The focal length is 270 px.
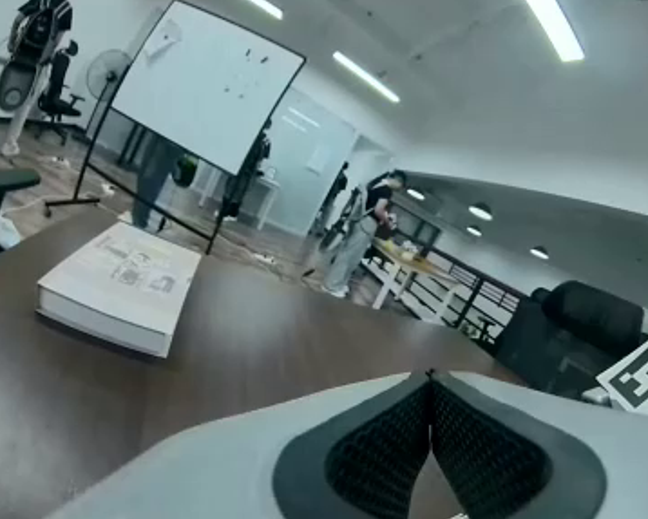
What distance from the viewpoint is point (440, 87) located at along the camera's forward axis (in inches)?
155.06

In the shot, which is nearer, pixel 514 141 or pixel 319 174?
pixel 514 141

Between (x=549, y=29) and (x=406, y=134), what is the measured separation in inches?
160.93

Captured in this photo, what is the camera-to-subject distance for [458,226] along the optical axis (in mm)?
5086

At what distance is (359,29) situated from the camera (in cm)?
351.6

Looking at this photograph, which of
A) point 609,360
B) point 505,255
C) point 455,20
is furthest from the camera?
point 505,255

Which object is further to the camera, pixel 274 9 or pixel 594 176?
pixel 274 9

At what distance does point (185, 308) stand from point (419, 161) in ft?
16.429

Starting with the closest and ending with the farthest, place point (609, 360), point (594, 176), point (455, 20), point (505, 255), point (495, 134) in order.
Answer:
point (609, 360) < point (594, 176) < point (455, 20) < point (495, 134) < point (505, 255)

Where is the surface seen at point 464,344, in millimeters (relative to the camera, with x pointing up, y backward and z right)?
(-309, -845, 467)

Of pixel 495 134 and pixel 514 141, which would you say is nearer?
pixel 514 141

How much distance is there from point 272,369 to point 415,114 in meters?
5.799

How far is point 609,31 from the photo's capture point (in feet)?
3.527

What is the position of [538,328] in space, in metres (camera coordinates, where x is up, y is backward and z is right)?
(-0.261, -0.740, 0.716)

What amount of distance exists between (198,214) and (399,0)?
12.883 ft

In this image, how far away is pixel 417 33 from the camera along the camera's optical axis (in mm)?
3143

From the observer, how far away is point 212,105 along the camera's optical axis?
5.646 feet

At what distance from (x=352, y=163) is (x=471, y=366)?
5.146 metres

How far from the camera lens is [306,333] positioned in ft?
1.783

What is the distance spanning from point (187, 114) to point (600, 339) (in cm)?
245.5

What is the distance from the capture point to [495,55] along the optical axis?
8.162 feet

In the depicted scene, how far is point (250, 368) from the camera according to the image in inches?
15.15

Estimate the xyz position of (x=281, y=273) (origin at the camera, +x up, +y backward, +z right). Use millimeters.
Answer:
(-155, -3055, -456)
